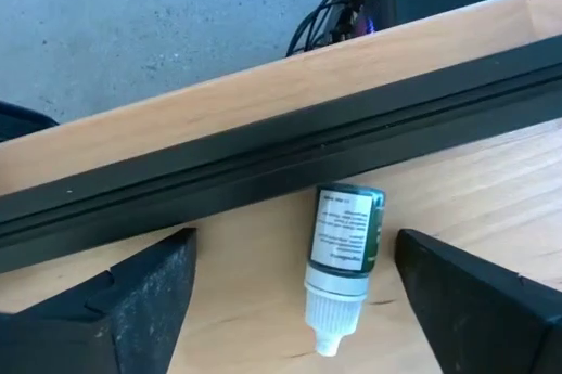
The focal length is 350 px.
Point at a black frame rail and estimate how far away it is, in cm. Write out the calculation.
Position in the image: (510, 90)
Edges: (246, 125), (267, 197)
Span in the image = sqrt((267 - 246)^2 + (197 - 125)^2) = 75 px
Real span: about 1.8 cm
Distance = focal length * real span / span in the image = 350 * 1.8 / 75 = 8.4 cm
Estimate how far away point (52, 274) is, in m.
0.10
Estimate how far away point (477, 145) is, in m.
0.10
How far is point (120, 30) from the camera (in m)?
0.83
